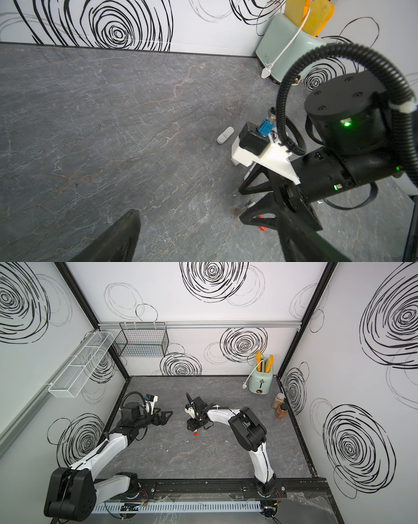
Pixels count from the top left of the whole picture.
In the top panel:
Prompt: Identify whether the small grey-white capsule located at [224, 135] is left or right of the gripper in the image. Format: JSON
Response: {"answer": "right"}

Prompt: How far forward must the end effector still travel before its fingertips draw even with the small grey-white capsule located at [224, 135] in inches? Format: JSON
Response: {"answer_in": 9.4}

